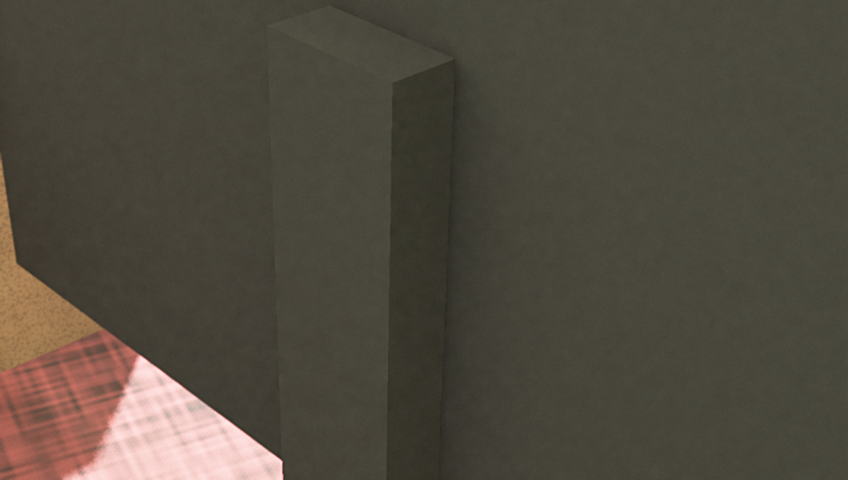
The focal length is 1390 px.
Work out how far the spot at pixel column 438, row 258 is from the camera's viewpoint. Answer in a sentence.

The spot at pixel column 438, row 258 has a depth from the camera of 43.5 cm.

What is the depth value of the spot at pixel column 782, row 336? Answer in a sentence.

The estimated depth of the spot at pixel column 782, row 336 from the camera is 35.4 cm.

The spot at pixel column 782, row 336 from the spot at pixel column 299, row 425, distance? Answer in a sentence.

The Euclidean distance from the spot at pixel column 782, row 336 to the spot at pixel column 299, row 425 measures 19.6 cm.

Which of these two is further from the camera: the spot at pixel column 281, row 25, the spot at pixel column 151, row 24? Answer in a sentence.

Of the spot at pixel column 281, row 25 and the spot at pixel column 151, row 24, the more distant from the viewpoint is the spot at pixel column 151, row 24.

distance the spot at pixel column 813, row 48 and the spot at pixel column 438, row 258
Answer in a sentence.

Measured point to point, the spot at pixel column 813, row 48 and the spot at pixel column 438, row 258 are 15.2 cm apart.

Would you say the spot at pixel column 813, row 48 is behind the spot at pixel column 299, row 425, depth-wise, from the camera's view? (yes/no)

No

The spot at pixel column 638, row 60 closer than 80 cm to the lens? (yes/no)

Yes

What is the Euclidean distance between the spot at pixel column 638, row 60 and the spot at pixel column 281, row 25? Answer in a sentence.

The spot at pixel column 281, row 25 lies at a distance from the spot at pixel column 638, row 60 of about 11.9 cm.

